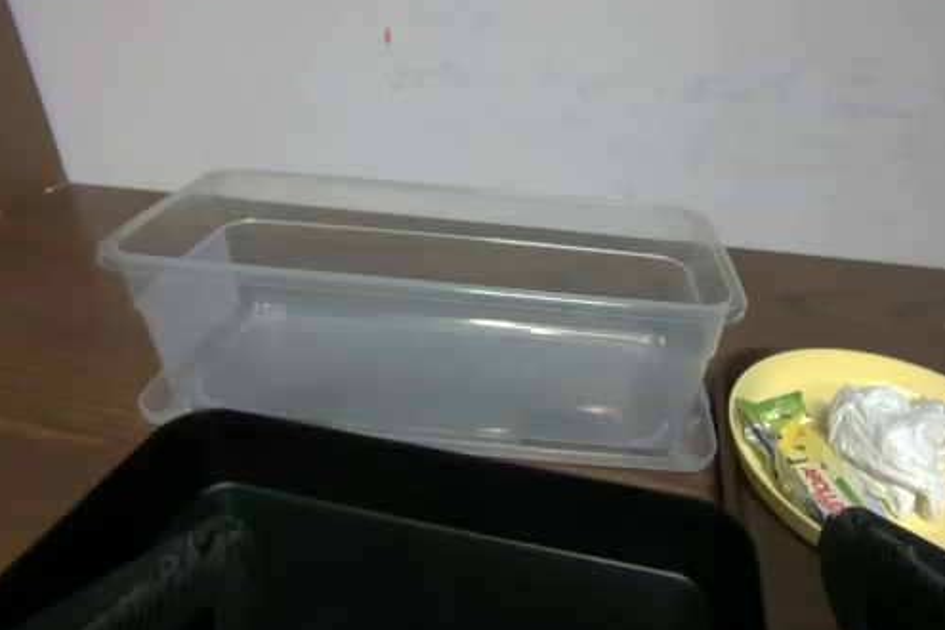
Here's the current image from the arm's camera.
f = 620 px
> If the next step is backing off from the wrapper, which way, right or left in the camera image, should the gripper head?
Left
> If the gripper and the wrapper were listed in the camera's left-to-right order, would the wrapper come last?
Yes
